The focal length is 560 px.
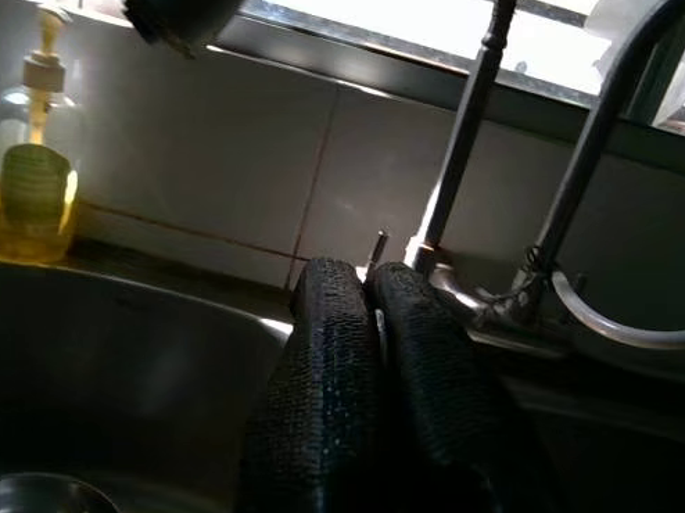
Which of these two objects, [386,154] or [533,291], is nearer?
[533,291]

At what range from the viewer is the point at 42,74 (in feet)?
1.278

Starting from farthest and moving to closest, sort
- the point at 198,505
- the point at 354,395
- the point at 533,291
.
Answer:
the point at 198,505 → the point at 533,291 → the point at 354,395

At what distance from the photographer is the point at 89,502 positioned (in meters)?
0.416

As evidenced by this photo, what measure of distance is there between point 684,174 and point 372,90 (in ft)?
0.962

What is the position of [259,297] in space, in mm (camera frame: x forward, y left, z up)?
(486, 72, -35)

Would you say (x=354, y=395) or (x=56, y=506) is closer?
(x=354, y=395)

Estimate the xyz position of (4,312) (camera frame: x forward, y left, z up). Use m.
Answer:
(0.425, 0.262, -0.044)

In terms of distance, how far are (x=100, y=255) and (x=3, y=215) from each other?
8.3cm

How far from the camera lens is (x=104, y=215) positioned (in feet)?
1.577

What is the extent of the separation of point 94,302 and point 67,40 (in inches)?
8.28

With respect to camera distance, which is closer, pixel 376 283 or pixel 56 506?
pixel 376 283

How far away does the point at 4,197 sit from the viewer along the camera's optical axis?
0.401 meters

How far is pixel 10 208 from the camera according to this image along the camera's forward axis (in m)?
0.405

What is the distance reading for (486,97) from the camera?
362 millimetres

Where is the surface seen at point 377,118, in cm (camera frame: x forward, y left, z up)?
(46.7, -2.9, 11.5)

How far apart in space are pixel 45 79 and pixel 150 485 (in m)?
0.333

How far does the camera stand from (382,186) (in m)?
0.485

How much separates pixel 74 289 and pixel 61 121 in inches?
5.17

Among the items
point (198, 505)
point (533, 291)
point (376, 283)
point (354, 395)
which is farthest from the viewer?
point (198, 505)

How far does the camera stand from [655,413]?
1.607 ft

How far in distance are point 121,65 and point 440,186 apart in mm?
273

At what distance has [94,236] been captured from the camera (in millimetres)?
486
